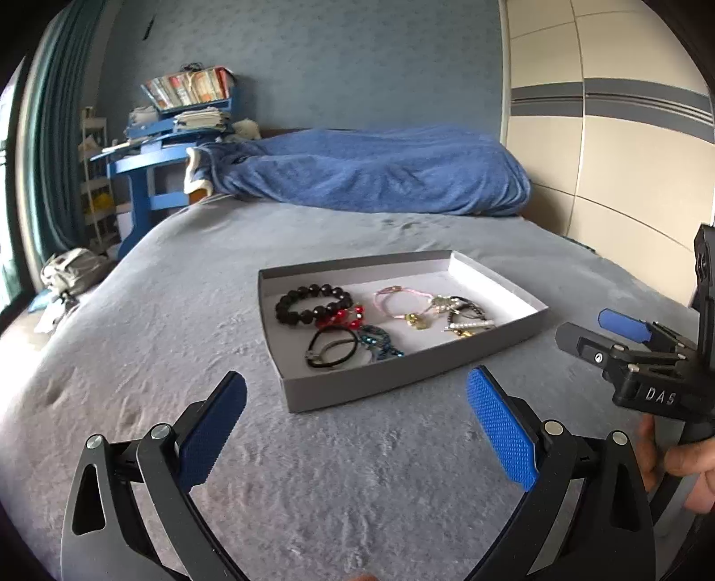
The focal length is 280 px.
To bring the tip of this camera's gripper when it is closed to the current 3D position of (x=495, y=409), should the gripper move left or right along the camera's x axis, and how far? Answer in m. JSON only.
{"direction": "right", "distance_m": 0.050}

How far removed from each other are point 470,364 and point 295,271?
0.226 metres

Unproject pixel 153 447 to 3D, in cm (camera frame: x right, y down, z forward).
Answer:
(-5.9, 4.3, 5.3)

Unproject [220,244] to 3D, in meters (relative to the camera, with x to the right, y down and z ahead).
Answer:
(-0.275, -0.103, 0.498)

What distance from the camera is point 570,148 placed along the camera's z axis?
1.083 m

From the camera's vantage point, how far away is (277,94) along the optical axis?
4.439 feet

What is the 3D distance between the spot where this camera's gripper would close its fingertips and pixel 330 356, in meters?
0.112

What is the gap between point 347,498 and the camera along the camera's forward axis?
12.6 cm

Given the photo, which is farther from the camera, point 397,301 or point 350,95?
point 350,95

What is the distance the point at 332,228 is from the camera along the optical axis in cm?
61.3

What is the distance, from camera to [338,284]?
1.178 feet

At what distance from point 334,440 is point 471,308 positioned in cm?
23.7

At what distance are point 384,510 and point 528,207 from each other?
78.78 inches

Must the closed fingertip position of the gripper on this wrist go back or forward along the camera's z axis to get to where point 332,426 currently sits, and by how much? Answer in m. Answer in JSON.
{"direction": "forward", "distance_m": 0.043}

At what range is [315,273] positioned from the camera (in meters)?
0.342

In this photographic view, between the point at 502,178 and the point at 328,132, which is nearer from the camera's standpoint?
the point at 502,178

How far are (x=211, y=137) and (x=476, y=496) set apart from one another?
149.9 centimetres

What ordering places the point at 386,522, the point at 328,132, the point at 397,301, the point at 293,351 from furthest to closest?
the point at 328,132 > the point at 397,301 > the point at 293,351 > the point at 386,522

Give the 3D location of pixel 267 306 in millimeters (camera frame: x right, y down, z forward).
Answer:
(-105, 13, 306)

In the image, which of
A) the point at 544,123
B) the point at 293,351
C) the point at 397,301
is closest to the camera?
the point at 293,351

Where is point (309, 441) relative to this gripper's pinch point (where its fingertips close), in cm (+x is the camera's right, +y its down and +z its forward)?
(-3.2, 6.1, 3.0)

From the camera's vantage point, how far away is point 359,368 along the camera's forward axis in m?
0.178

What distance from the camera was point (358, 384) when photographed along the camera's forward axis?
0.185m

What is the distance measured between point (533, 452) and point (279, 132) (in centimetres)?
183.8

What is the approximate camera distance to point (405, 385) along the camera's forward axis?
212 millimetres

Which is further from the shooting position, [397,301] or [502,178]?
[502,178]

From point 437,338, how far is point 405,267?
14.7 centimetres
